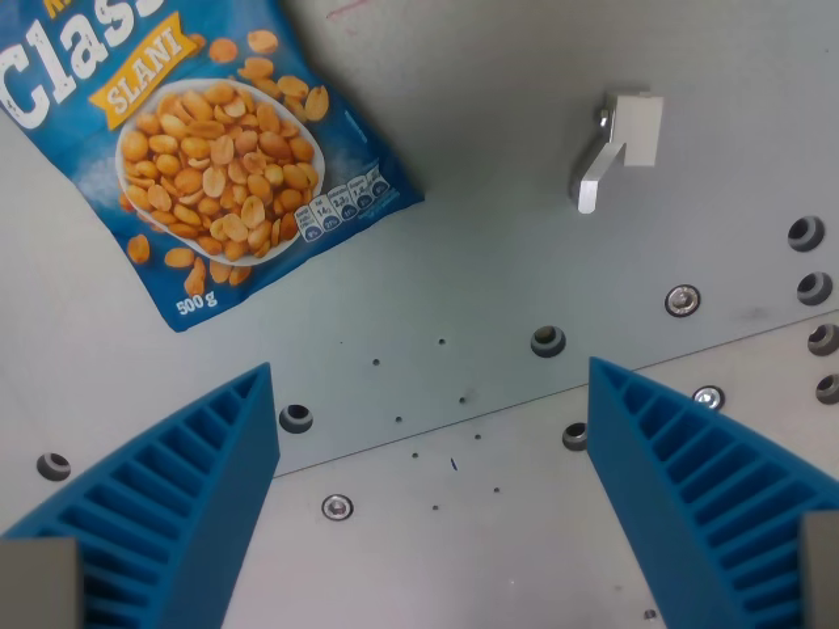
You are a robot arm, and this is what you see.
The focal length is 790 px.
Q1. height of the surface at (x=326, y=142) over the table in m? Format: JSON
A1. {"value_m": 0.028}

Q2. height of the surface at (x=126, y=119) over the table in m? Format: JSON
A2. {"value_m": 0.032}

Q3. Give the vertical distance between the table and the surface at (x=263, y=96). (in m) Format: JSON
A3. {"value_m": 0.036}

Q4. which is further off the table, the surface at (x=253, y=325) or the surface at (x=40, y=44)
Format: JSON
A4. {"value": "surface at (x=40, y=44)"}

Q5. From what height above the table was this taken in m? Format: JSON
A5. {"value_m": 0.371}

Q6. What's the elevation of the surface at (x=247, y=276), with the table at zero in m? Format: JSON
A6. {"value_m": 0.023}

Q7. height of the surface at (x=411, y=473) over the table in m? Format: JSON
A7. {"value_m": 0.000}

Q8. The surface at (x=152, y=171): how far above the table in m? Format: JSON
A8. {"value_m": 0.029}

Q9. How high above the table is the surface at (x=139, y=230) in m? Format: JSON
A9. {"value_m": 0.016}

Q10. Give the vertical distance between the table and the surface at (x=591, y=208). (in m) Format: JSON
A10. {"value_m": 0.017}

